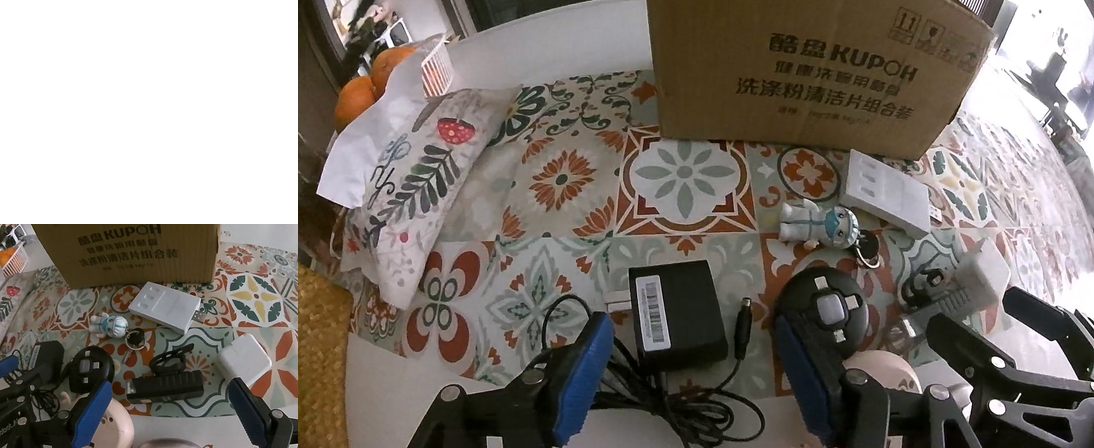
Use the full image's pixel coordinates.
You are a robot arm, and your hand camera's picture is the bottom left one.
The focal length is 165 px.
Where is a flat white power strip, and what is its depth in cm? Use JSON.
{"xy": [167, 308], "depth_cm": 18.6}
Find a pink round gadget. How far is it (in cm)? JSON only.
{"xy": [111, 437], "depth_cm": 11.4}
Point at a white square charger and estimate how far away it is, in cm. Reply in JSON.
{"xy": [244, 359], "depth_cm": 13.8}
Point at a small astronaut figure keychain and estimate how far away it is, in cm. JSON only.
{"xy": [111, 325], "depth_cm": 17.4}
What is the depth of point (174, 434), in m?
0.140
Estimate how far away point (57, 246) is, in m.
0.157
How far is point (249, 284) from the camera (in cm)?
21.5
